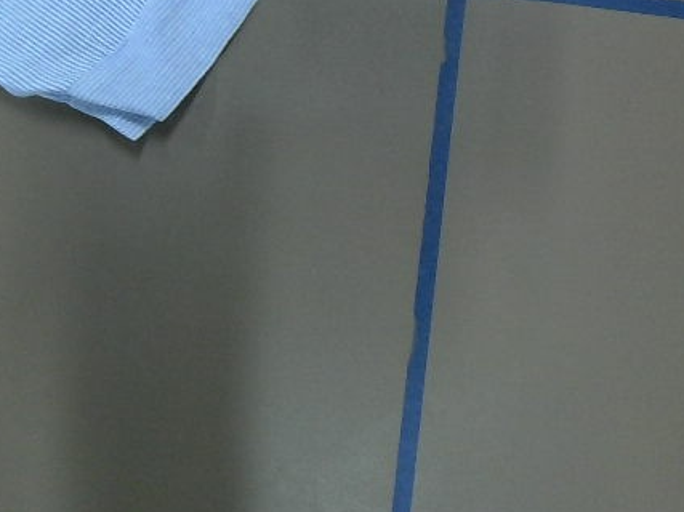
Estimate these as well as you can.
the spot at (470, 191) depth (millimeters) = 392
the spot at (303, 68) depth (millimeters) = 391
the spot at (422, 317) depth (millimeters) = 393
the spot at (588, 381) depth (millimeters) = 394
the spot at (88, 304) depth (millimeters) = 392
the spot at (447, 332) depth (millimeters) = 393
